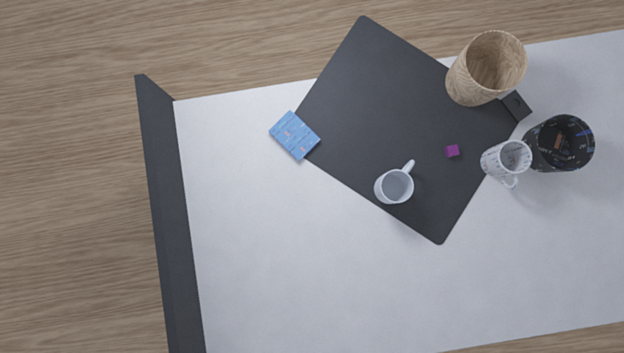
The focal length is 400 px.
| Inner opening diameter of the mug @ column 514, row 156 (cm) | 6.5 |
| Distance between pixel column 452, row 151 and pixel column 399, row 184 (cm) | 14.6 |
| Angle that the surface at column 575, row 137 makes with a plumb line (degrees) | 4 |
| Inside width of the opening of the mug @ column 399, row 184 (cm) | 6.7 |
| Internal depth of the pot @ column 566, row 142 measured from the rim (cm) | 7.7 |
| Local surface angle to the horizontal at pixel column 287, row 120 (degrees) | 0 |
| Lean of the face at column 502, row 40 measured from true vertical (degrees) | 0 |
